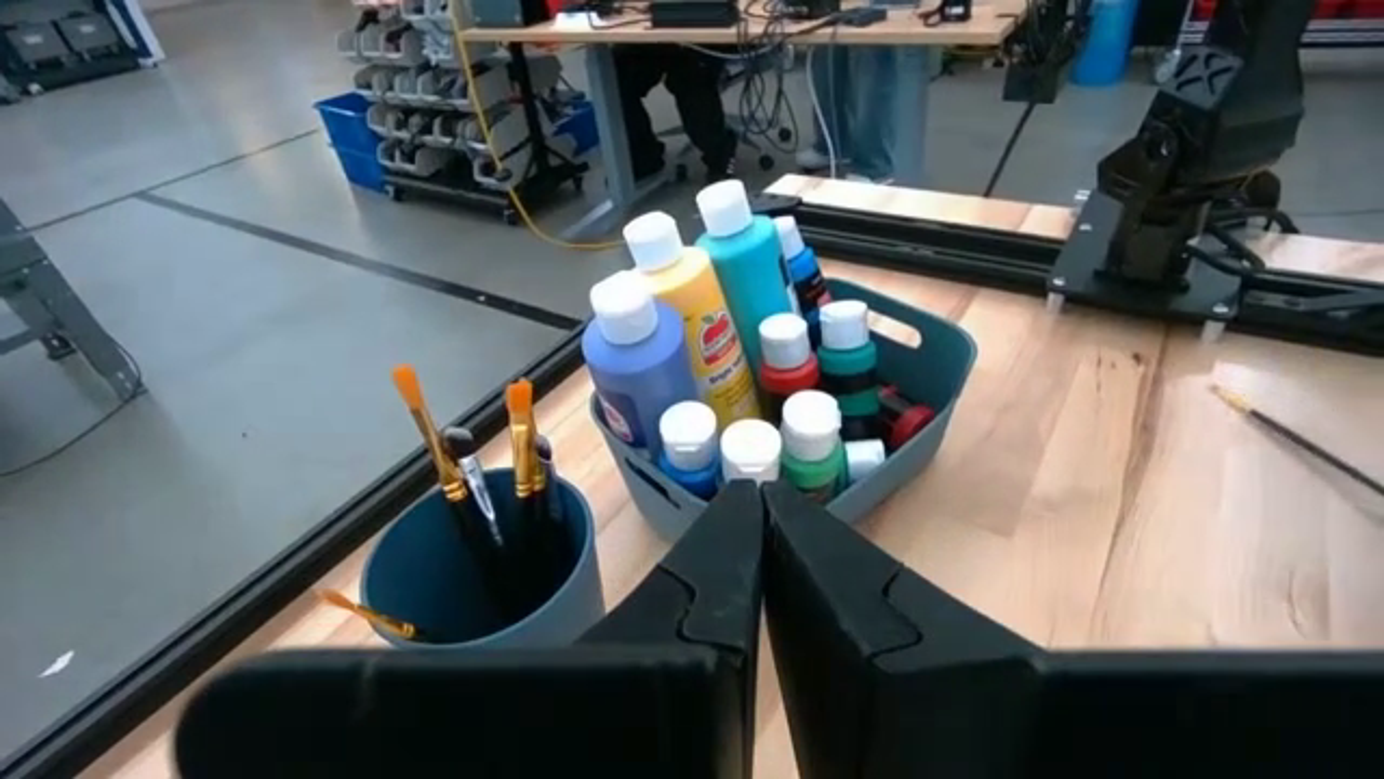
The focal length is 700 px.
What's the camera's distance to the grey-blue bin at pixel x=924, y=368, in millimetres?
431 mm.

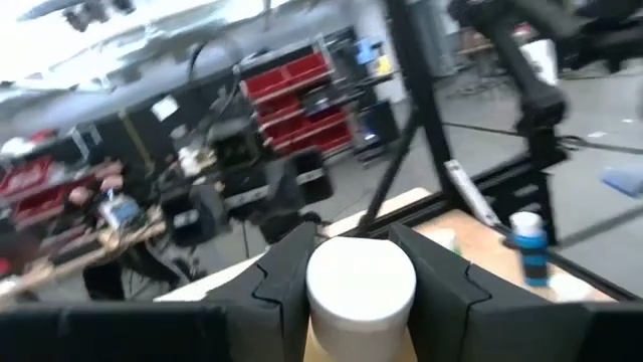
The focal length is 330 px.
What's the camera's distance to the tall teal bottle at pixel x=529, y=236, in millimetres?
408 mm.

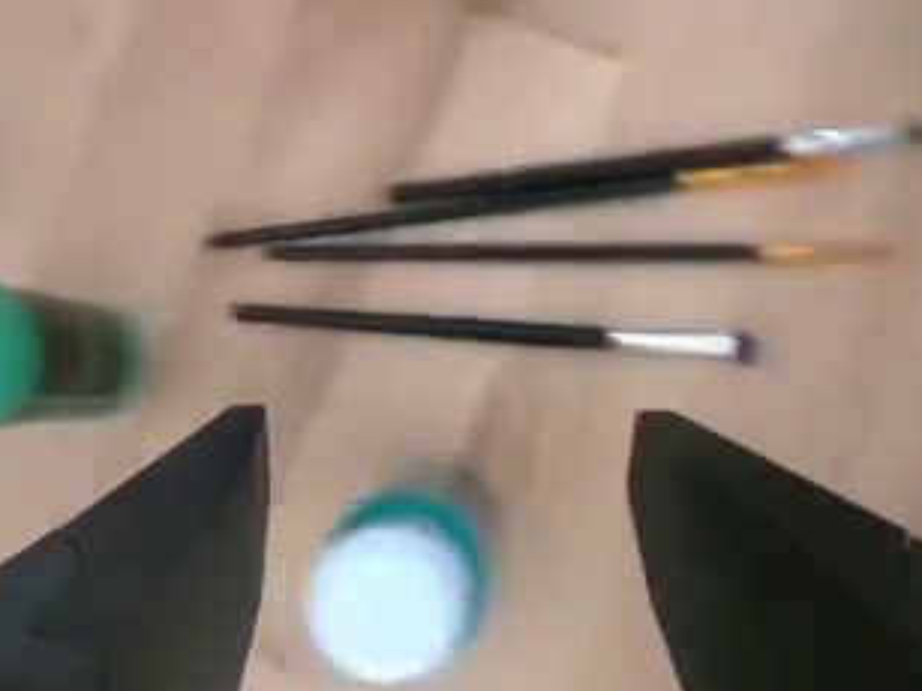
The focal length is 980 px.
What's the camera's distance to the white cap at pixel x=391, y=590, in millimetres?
168 mm.

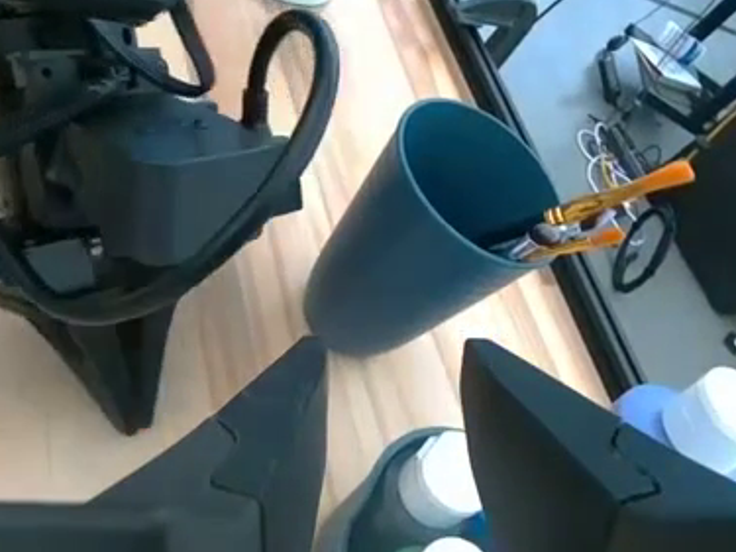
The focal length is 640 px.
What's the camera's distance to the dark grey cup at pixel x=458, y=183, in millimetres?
306 mm.

